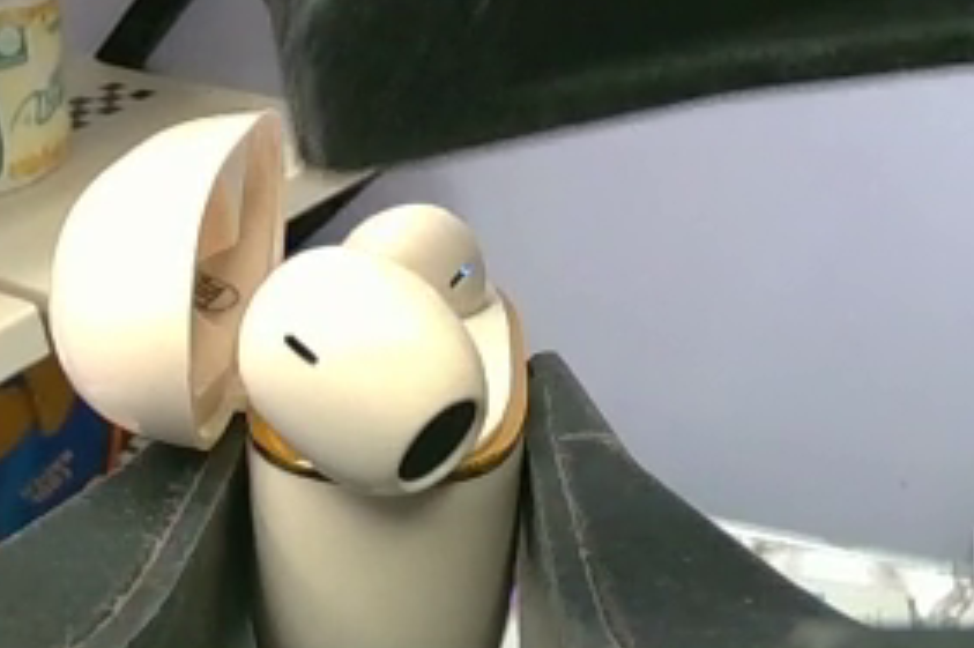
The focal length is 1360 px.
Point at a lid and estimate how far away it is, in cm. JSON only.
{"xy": [164, 251], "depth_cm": 10.0}
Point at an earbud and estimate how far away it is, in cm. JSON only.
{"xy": [358, 365], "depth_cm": 9.8}
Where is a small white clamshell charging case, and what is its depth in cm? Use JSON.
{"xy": [383, 590], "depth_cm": 10.5}
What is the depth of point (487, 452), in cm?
10.7
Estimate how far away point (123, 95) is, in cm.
77.3
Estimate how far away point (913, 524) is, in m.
0.785
